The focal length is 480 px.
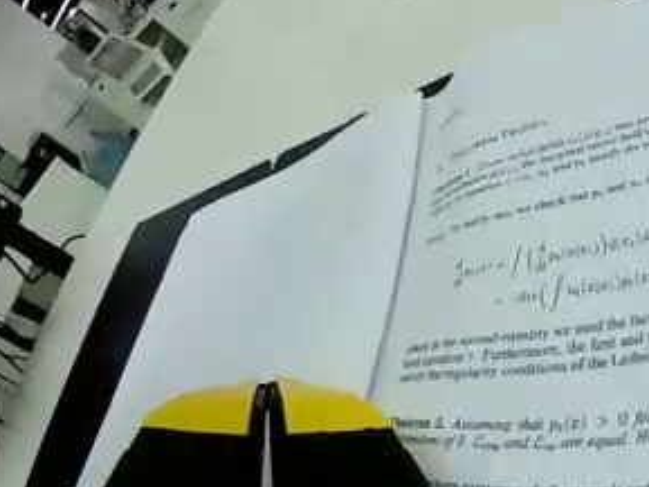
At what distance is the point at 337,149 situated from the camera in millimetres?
227

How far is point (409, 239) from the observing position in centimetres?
15.9

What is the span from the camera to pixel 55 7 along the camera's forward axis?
13.921 ft

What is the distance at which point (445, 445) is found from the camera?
0.111 metres

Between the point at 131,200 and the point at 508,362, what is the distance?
0.467 m

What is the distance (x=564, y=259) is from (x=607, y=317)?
21 mm

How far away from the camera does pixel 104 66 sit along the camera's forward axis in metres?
2.844

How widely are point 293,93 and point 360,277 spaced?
0.194 metres

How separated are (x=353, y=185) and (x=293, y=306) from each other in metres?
0.057

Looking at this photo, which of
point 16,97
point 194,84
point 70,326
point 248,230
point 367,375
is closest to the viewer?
point 367,375

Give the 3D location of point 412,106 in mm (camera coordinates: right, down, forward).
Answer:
(39, -58, 196)

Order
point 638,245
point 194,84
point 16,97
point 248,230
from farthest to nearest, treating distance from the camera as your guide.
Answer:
point 16,97 → point 194,84 → point 248,230 → point 638,245

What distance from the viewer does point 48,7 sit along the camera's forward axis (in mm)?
4201

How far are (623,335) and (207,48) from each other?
0.680 m

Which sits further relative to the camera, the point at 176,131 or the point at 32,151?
the point at 32,151

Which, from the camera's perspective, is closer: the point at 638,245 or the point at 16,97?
the point at 638,245

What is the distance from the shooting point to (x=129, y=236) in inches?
16.73

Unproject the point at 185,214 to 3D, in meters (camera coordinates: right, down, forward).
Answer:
(-0.104, -0.021, 0.346)

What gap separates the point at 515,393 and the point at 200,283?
193mm

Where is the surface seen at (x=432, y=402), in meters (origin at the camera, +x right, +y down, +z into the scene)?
(0.030, 0.043, 0.121)

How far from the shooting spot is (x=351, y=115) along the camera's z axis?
0.805ft

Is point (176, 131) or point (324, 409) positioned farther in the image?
point (176, 131)

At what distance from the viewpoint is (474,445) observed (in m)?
0.105
